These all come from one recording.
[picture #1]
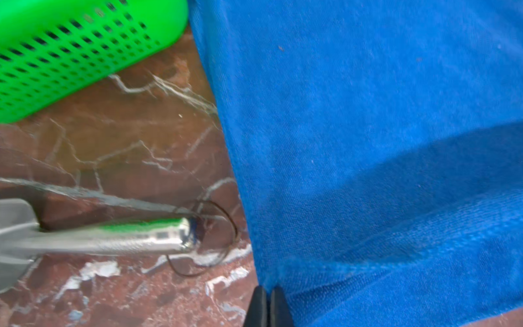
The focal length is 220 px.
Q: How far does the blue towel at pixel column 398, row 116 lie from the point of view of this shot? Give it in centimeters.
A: 15.9
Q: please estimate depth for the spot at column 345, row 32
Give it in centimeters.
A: 18.1
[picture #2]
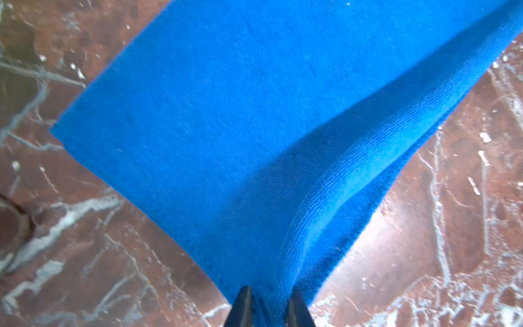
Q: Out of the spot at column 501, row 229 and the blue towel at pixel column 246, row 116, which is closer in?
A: blue towel at pixel column 246, row 116
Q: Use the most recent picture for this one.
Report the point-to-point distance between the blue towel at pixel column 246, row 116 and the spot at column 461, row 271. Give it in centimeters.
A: 19.0
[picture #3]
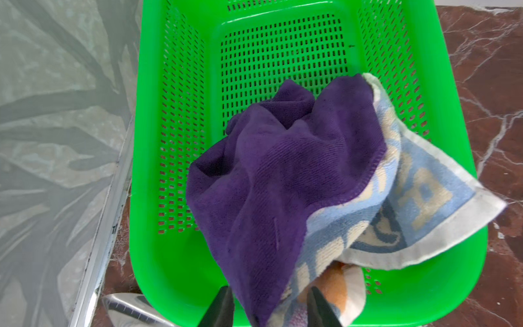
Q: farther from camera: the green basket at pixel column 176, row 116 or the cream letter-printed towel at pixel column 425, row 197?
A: green basket
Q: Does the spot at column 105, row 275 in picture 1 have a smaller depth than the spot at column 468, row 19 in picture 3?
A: Yes.
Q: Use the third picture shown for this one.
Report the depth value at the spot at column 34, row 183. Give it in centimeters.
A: 27.9
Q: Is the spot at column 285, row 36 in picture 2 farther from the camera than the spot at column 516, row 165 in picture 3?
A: No.
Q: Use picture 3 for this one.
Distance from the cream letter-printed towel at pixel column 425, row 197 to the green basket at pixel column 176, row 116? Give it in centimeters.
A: 23.9
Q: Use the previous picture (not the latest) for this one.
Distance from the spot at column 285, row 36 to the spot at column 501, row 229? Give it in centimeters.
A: 21.0
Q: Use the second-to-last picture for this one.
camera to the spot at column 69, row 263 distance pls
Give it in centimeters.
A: 12.9
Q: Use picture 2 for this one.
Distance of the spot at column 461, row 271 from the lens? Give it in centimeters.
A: 15.4
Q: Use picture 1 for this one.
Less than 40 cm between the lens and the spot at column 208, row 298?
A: Yes.
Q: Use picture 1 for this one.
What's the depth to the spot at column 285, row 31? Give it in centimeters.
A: 18.7
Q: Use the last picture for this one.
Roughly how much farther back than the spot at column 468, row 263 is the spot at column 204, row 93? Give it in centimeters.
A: 16.3
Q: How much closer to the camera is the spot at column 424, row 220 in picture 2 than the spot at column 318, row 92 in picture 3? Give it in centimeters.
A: 13.0
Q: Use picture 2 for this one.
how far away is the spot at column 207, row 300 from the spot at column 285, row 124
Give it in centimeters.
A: 11.4
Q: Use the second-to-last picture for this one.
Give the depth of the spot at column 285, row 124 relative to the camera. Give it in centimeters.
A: 13.5
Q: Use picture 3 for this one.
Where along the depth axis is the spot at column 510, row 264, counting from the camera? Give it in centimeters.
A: 20.5
